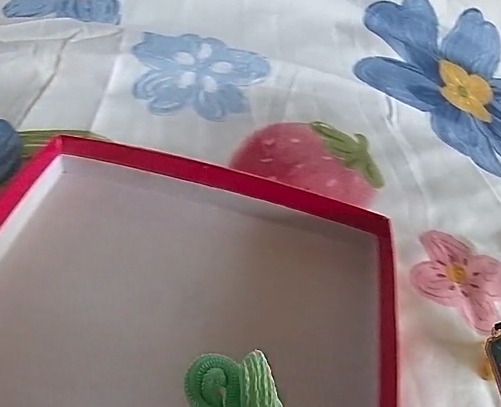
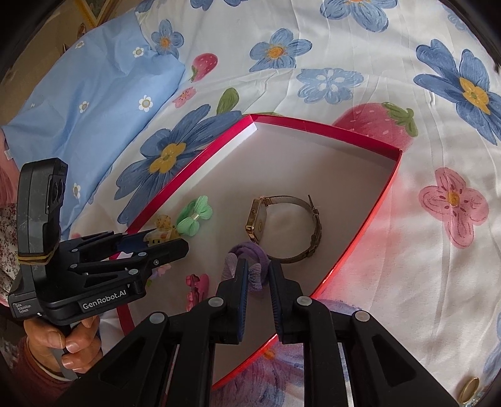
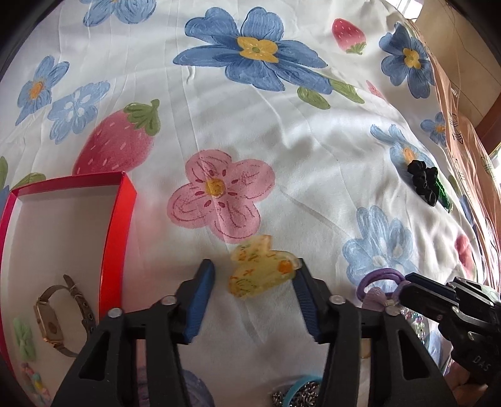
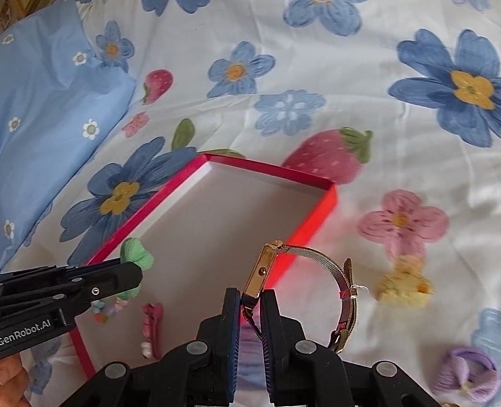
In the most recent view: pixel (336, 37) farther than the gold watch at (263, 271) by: 256 mm
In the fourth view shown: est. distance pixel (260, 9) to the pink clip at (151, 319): 507 mm
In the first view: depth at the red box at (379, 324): 232 mm
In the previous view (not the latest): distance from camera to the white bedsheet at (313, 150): 174 mm
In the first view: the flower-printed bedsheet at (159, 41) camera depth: 379 mm
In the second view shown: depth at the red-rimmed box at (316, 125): 188 mm
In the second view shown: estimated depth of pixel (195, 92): 407 mm
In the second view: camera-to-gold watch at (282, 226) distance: 162 mm
